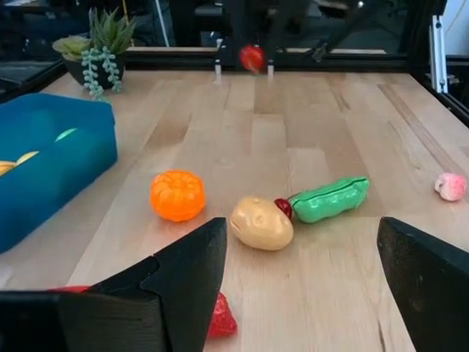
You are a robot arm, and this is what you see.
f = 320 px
- I'd like to know the width of the green pea pod. Answer in a sentence.
- The real-world width of the green pea pod is close to 2.9 cm.
- I'd like to know the width of the potato. Answer in a sentence.
- The real-world width of the potato is close to 5.4 cm.
- Range to the potato? Answer in a sentence.
- In camera coordinates, the potato has a depth of 26.2 cm.
- depth from camera for the green pea pod
Answer in a sentence.
- The green pea pod appears at a camera distance of 29.1 cm.
- Using depth, how far is the green pea pod at column 319, row 203 from the potato at column 261, row 226? Answer in a sentence.
- From the green pea pod at column 319, row 203 to the potato at column 261, row 226 it is 6.2 cm.
